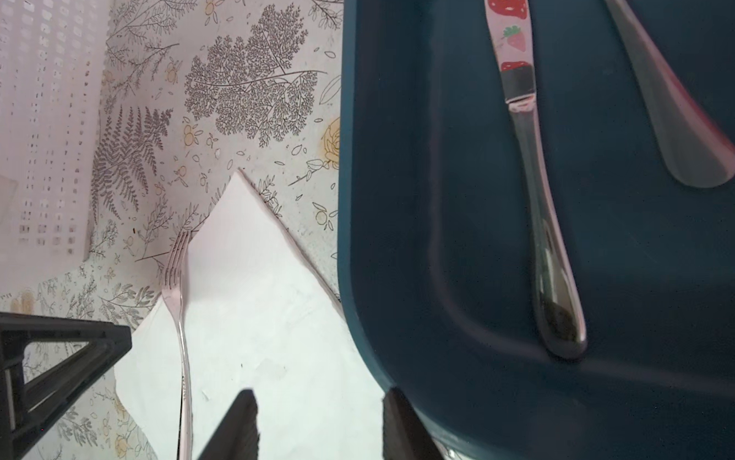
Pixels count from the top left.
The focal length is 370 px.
camera range to the knife at (535, 176): 16 cm
camera depth of the blue tray at (713, 394): 14 cm
farthest of point (527, 162) and point (228, 275): point (228, 275)
camera-nearest of point (330, 61) and point (399, 431): point (399, 431)
point (250, 257) z distance from camera: 24 cm
farther from viewpoint point (471, 382) vs point (407, 153): point (407, 153)
Distance (the knife at (535, 176), the blue tray at (713, 394)): 8 cm
